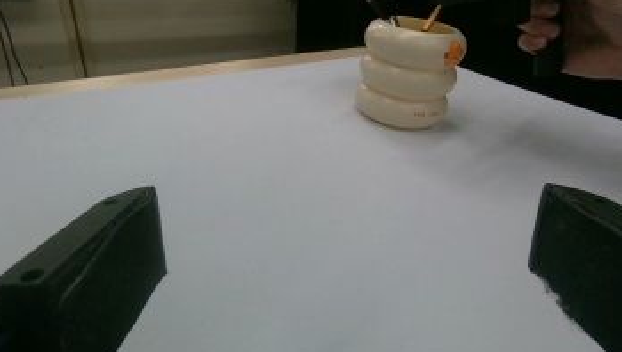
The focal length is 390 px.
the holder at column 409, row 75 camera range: 0.376 m
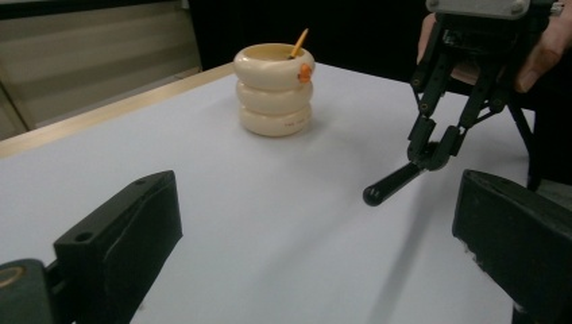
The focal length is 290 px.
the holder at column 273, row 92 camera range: 0.352 m
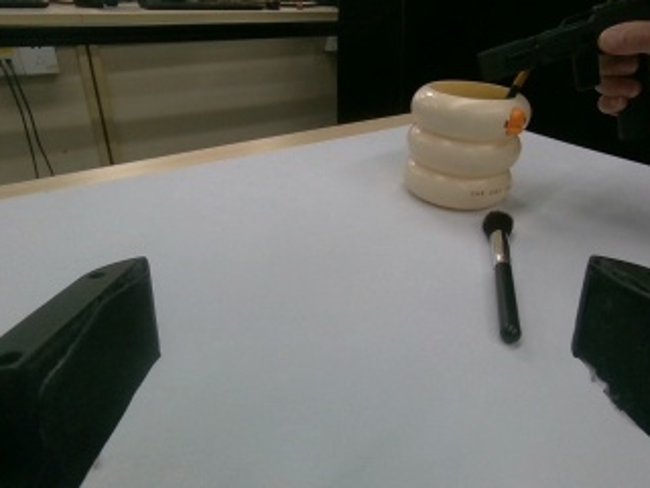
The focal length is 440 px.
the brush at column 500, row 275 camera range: 0.299 m
